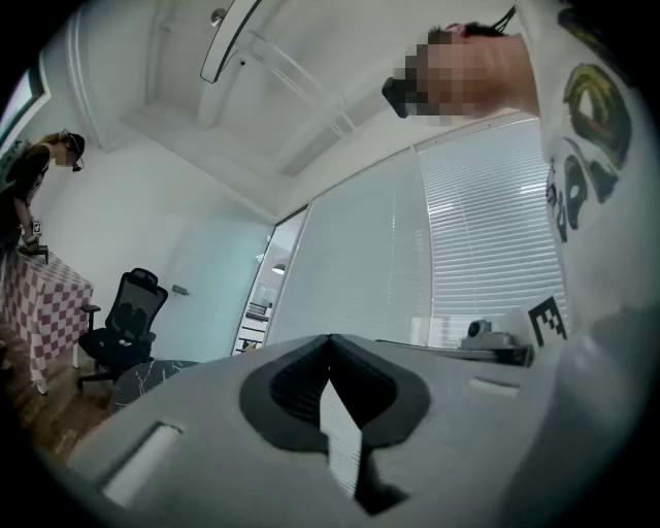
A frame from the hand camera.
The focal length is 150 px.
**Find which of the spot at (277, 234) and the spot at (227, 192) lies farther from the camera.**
the spot at (277, 234)

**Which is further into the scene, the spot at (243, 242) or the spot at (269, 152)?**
Looks like the spot at (269, 152).

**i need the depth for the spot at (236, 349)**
The depth is 182 cm.

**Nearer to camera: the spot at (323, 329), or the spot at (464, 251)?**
The spot at (464, 251), it seems.

